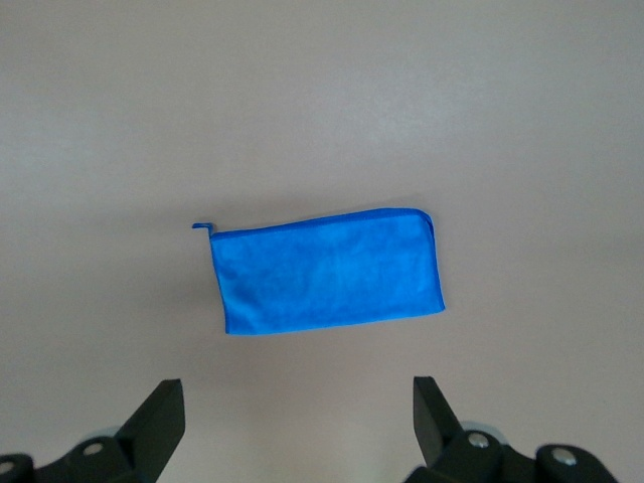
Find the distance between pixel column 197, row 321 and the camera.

Approximately 0.543 m.

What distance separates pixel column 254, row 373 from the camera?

Approximately 0.559 m.

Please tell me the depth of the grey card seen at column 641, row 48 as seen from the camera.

No grey card in view.

